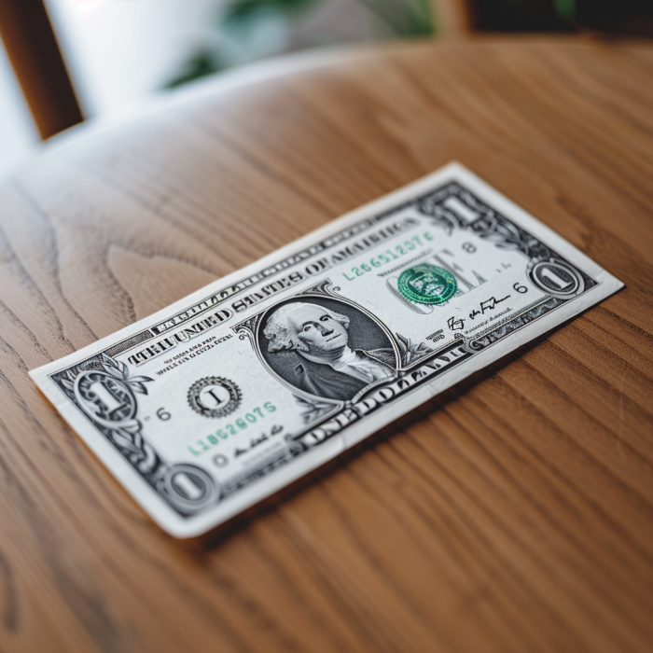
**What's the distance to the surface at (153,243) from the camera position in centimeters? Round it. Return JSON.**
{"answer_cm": 29}

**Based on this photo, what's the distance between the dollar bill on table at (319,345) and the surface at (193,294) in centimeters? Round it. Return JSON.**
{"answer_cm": 4}

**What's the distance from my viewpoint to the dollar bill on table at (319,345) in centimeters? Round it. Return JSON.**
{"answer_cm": 27}

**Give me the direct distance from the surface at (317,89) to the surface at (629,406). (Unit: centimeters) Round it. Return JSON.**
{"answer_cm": 16}

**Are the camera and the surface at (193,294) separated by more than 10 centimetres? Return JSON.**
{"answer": true}

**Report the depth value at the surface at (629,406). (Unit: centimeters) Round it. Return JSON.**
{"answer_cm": 25}

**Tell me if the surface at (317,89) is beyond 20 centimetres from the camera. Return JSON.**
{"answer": true}

